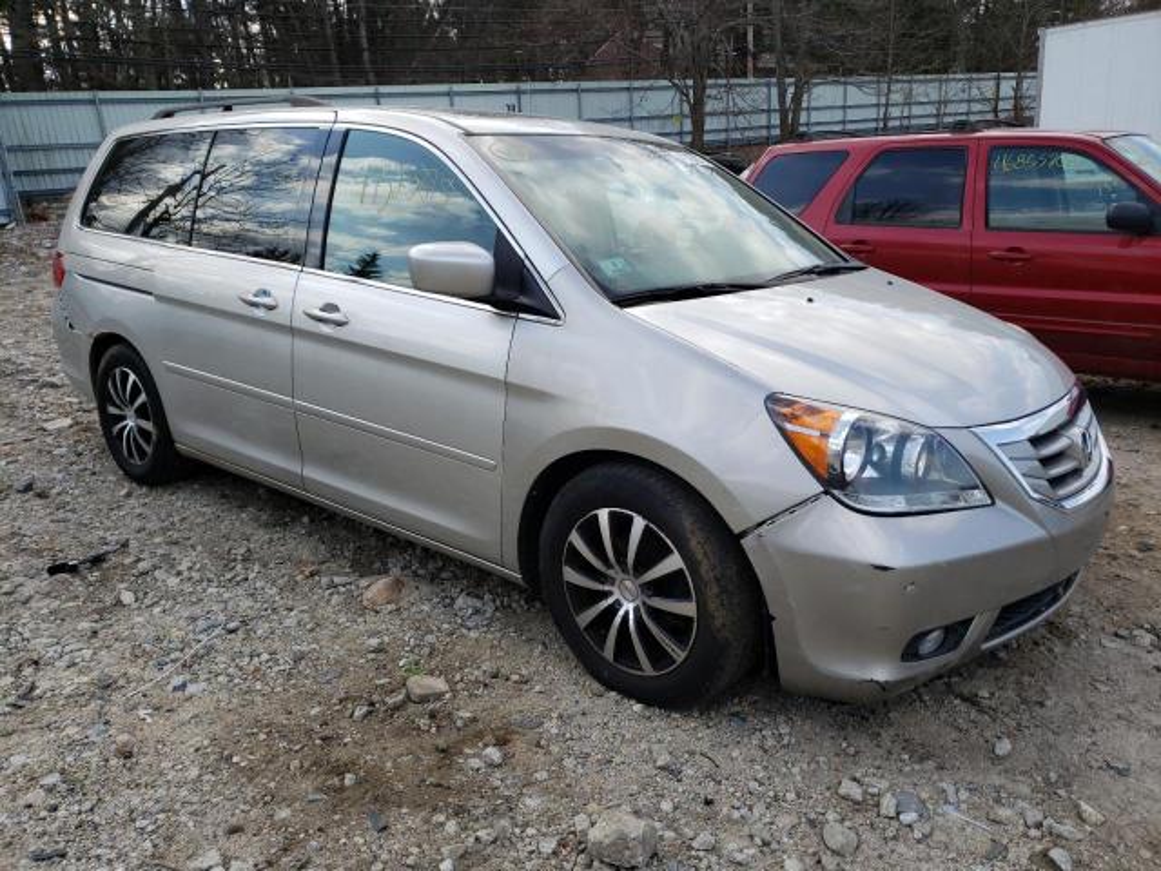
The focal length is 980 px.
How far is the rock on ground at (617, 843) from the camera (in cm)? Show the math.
Endpoints: (586, 838), (658, 838)
Physical size ≈ 17.3 cm
Size in pixels = 658 - 586 = 72 px
Distance from the camera = focal length * physical size / size in pixels = 980 * 17.3 / 72 = 235.5 cm
